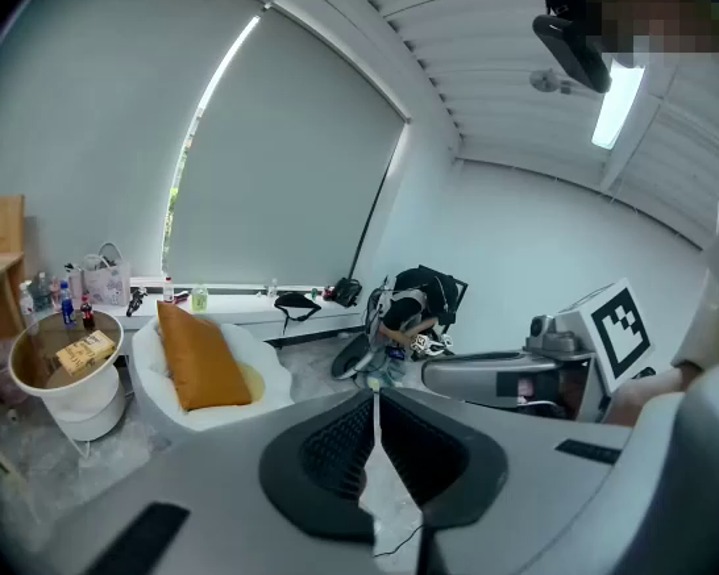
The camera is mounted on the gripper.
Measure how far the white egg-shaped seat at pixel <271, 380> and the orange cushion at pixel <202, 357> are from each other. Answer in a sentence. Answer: The white egg-shaped seat at pixel <271, 380> and the orange cushion at pixel <202, 357> sit about 45 cm from each other.
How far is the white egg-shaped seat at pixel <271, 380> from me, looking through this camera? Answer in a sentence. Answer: Relative to the camera, the white egg-shaped seat at pixel <271, 380> sits at a depth of 104 cm.
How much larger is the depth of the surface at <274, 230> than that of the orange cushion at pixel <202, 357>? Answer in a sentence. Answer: How much farther the surface at <274, 230> is than the orange cushion at pixel <202, 357> from the camera: 78 cm.
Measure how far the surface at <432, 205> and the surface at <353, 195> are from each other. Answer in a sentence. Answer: The straight-line distance between the surface at <432, 205> and the surface at <353, 195> is 119 cm.
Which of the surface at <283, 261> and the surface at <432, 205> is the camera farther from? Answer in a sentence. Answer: As for the surface at <283, 261> and the surface at <432, 205>, the farther away is the surface at <432, 205>.
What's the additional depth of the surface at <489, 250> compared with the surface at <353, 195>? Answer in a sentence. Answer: Depth-wise, the surface at <489, 250> exceeds the surface at <353, 195> by 28 cm.
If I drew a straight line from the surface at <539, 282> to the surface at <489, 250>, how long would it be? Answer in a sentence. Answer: The actual distance between the surface at <539, 282> and the surface at <489, 250> is close to 70 cm.
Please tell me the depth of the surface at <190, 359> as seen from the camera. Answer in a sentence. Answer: The distance from the camera to the surface at <190, 359> comes out to 63 cm.
